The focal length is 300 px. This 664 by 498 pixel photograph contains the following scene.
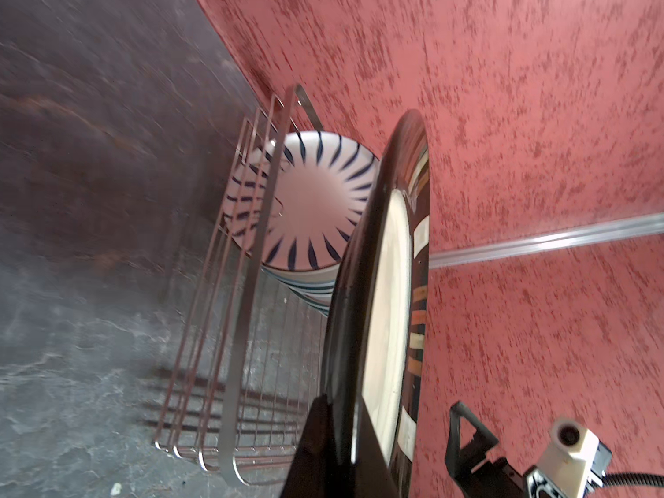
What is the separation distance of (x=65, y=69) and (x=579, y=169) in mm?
844

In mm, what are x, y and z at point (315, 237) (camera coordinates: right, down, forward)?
(-19, -13, 339)

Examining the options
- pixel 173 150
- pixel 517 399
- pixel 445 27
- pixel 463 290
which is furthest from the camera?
pixel 463 290

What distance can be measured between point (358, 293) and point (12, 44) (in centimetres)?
29.7

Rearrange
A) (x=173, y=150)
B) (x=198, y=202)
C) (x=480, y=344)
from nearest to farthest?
1. (x=173, y=150)
2. (x=198, y=202)
3. (x=480, y=344)

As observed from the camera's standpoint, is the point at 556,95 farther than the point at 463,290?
No

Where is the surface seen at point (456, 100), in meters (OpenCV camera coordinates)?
(0.220, -0.244, 0.514)

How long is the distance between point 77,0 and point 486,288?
3.177 feet

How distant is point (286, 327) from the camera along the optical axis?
0.478 metres

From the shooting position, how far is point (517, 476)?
1.058 ft

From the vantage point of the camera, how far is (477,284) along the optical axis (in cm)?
88.8

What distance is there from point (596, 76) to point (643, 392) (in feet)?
2.095

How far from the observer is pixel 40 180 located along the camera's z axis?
209mm

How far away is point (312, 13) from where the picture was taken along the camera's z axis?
42.2 centimetres

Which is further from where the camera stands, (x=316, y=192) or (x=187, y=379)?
(x=316, y=192)

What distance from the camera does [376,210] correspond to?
0.086m

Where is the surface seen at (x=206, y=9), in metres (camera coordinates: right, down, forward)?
(-0.183, -0.326, 0.429)

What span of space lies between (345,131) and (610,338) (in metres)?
0.782

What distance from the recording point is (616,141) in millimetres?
564

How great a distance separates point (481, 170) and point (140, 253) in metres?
0.650

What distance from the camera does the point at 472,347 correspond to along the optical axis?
81.8cm

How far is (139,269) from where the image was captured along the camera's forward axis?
0.880ft

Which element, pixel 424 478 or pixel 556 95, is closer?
pixel 556 95
